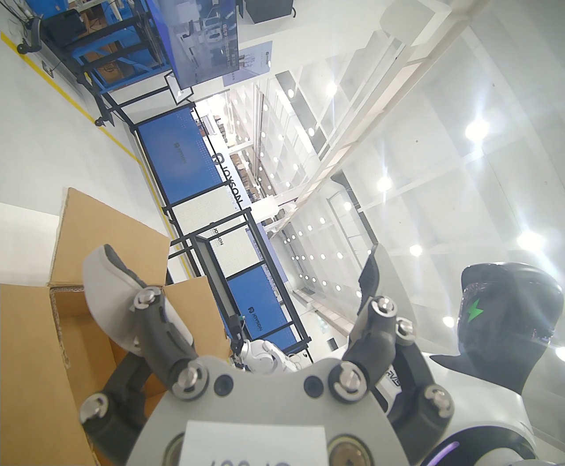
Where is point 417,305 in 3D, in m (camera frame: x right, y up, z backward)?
(3.280, -1.517, -4.578)

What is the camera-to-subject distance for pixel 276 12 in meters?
2.806

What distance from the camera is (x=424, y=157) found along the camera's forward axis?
160.65 inches

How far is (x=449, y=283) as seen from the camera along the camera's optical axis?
159.62 inches

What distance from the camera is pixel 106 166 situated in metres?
2.063

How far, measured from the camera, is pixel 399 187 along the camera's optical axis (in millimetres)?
4459

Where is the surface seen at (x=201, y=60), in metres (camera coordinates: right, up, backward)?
(-0.758, 1.961, -2.253)

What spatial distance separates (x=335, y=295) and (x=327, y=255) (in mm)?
1228

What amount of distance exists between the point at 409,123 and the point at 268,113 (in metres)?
3.291

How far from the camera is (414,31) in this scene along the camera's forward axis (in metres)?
3.084

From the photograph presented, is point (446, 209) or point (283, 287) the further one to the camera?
point (446, 209)

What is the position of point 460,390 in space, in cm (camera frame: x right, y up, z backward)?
(33.9, -27.2, -34.2)

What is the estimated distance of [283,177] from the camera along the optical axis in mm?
6150

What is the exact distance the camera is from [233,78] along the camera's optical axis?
3.339 metres

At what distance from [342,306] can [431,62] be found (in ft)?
19.778

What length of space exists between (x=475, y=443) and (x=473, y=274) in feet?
1.169

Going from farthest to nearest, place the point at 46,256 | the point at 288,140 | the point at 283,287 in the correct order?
1. the point at 288,140
2. the point at 283,287
3. the point at 46,256

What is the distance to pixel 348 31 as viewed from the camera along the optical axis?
3.355m

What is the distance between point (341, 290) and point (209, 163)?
5.116 meters

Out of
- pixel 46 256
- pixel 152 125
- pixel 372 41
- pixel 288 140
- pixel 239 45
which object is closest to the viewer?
pixel 46 256

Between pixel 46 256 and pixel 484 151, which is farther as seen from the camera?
pixel 484 151

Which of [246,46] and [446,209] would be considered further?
[446,209]

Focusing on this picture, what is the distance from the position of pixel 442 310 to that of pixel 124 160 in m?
6.115
